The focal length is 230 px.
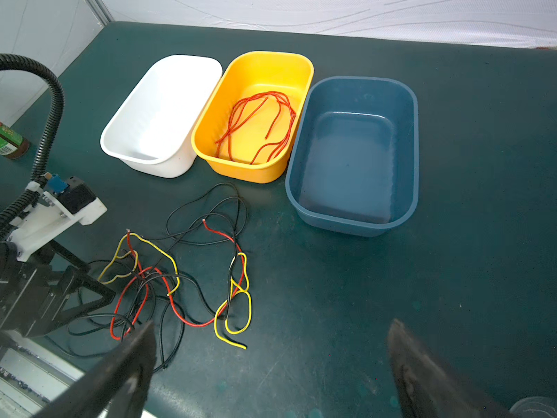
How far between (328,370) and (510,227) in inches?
11.77

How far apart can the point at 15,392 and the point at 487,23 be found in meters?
0.967

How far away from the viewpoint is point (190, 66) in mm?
478

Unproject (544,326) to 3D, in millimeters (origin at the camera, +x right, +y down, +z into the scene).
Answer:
(300, 125, 276)

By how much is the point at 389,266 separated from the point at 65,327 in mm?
469

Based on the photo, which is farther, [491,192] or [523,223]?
[491,192]

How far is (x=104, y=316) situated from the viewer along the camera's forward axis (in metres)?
0.338

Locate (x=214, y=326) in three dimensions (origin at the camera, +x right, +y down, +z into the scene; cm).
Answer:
(-8.5, 14.7, 31.6)

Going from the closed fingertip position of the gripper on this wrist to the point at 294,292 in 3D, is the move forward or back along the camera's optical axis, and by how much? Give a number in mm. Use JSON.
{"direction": "forward", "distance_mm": 226}

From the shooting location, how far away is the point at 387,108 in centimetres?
40.0

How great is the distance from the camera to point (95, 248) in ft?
1.264

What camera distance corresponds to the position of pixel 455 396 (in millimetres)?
64

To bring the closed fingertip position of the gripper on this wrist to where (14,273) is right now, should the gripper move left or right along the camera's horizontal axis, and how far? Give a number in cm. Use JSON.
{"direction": "left", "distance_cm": 24.0}

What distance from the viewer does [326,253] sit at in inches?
13.34

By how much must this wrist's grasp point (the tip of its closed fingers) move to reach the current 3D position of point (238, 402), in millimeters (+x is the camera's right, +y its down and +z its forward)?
(-43, 165, 184)

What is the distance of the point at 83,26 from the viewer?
668mm

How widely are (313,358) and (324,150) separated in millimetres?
291

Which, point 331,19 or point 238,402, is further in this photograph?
point 331,19

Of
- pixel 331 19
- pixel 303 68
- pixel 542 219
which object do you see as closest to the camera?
pixel 542 219

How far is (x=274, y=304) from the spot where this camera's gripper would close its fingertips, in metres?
0.235

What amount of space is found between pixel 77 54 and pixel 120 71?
9.02 inches

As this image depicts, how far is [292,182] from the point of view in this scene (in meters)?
0.334

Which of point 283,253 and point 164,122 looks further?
point 164,122

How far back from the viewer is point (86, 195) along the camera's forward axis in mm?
268

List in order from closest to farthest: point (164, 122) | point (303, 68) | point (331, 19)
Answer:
point (303, 68)
point (164, 122)
point (331, 19)

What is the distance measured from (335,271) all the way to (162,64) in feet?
1.671

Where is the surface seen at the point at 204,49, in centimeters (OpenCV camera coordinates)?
(-19.0, -38.4, 58.6)
